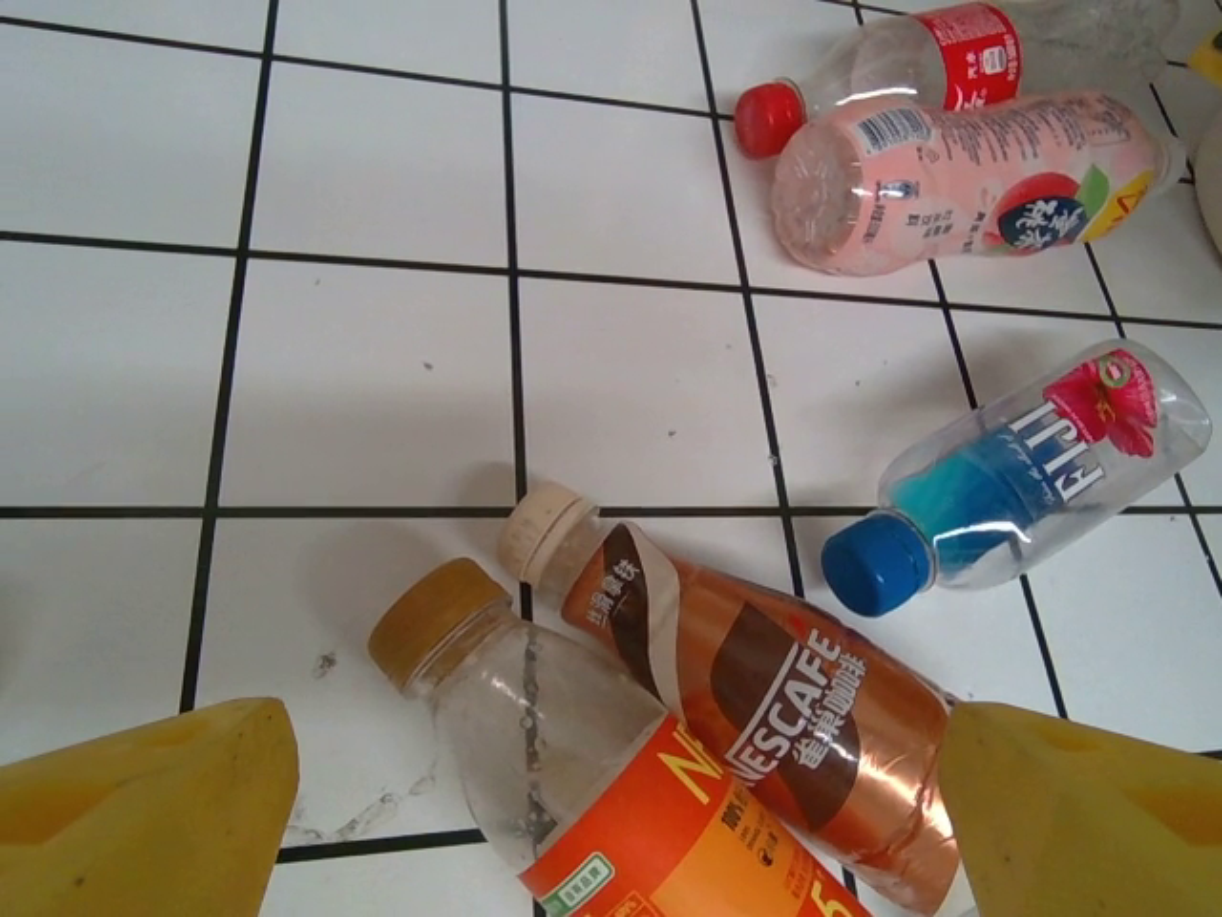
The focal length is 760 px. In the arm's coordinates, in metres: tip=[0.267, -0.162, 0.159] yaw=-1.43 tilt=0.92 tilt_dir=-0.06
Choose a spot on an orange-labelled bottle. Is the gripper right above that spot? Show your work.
Orange-labelled bottle: pixel (573, 784)
Spot straight below the gripper: (502, 773)
Error right in the picture: about 0.017 m
Error up in the picture: about -0.003 m
Picture right, in the arm's axes = (cos(yaw), sin(yaw)) = (cos(-1.43), sin(-1.43)) = (0.140, -0.990)
Picture up, in the arm's axes = (-sin(yaw), cos(yaw)) = (0.990, 0.140)
Move = error right * picture right + error up * picture up = 0.017 * (0.140, -0.990) + (-0.003) * (0.990, 0.140) = (-0.001, -0.017) m
New position = tip + move = (0.267, -0.162) + (-0.001, -0.017) = (0.266, -0.179) m
Length of the move = sqrt((-0.001)^2 + (-0.017)^2) = 0.017 m
Lined up (within 0.02 m)? 0.017 < 0.02, so yes
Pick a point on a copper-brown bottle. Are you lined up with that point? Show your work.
Copper-brown bottle: pixel (774, 711)
Spot straight below the gripper: (502, 773)
Error right in the picture: about 0.070 m
Error up in the picture: about 0.015 m
Picture right, in the arm's axes = (cos(yaw), sin(yaw)) = (cos(-1.43), sin(-1.43)) = (0.140, -0.990)
Picture up, in the arm's axes = (-sin(yaw), cos(yaw)) = (0.990, 0.140)
Move = error right * picture right + error up * picture up = 0.070 * (0.140, -0.990) + 0.015 * (0.990, 0.140) = (0.025, -0.067) m
New position = tip + move = (0.267, -0.162) + (0.025, -0.067) = (0.292, -0.229) m
Length of the move = sqrt(0.025^2 + (-0.067)^2) = 0.072 m
Lined up (within 0.02 m)? 0.072 >= 0.02, so no
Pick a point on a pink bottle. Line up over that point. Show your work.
Pink bottle: pixel (974, 182)
Spot straight below the gripper: (502, 773)
Error right in the picture: about 0.173 m
Error up in the picture: about 0.222 m
Picture right, in the arm's axes = (cos(yaw), sin(yaw)) = (cos(-1.43), sin(-1.43)) = (0.140, -0.990)
Picture up, in the arm's axes = (-sin(yaw), cos(yaw)) = (0.990, 0.140)
Move = error right * picture right + error up * picture up = 0.173 * (0.140, -0.990) + 0.222 * (0.990, 0.140) = (0.244, -0.140) m
New position = tip + move = (0.267, -0.162) + (0.244, -0.140) = (0.511, -0.302) m
Length of the move = sqrt(0.244^2 + (-0.140)^2) = 0.281 m
Lined up before moving (within 0.02 m)? 0.281 >= 0.02, so no
